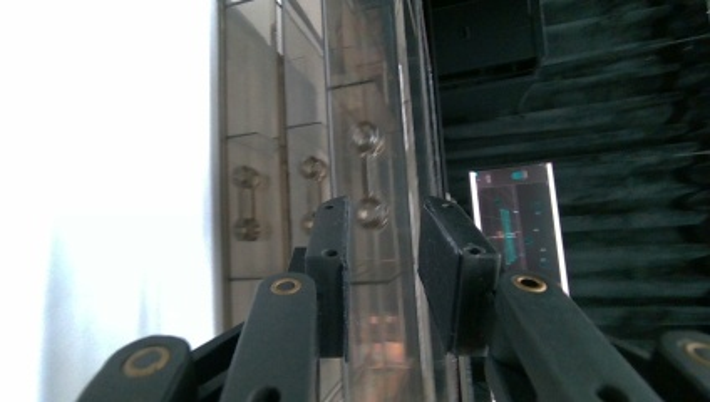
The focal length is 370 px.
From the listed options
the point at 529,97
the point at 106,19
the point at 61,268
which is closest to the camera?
the point at 61,268

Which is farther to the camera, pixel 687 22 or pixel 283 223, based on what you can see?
pixel 687 22

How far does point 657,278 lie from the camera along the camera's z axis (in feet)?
5.699

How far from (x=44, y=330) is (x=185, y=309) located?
5.5 centimetres

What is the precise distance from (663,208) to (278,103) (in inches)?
87.16

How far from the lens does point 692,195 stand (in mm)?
1745

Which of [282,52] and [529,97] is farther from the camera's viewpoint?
[529,97]

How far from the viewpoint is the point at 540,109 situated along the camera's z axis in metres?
1.915

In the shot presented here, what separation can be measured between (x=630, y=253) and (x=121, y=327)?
2.191m

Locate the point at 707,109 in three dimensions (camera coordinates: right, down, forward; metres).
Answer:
(1.724, -0.445, 1.770)

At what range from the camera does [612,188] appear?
71.34 inches

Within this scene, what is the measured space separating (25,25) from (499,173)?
1.713m

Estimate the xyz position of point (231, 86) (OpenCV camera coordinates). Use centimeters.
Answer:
(-6.3, -5.9, 18.8)

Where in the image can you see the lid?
[374, 143]

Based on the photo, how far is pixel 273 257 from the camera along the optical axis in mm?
172

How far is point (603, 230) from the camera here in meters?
1.800

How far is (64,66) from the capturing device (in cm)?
11.5

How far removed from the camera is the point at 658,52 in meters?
1.836

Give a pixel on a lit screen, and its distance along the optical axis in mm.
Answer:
(514, 218), 1605 mm
